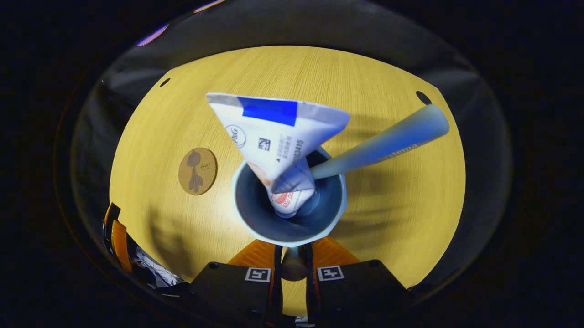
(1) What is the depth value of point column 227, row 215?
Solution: Its depth is about 17.9 centimetres.
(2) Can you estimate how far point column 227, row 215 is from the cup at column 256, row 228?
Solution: Best guess: 11.8 centimetres.
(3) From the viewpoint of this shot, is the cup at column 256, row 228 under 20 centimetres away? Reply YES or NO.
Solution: YES
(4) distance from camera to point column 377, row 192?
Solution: Its depth is about 17.3 centimetres.
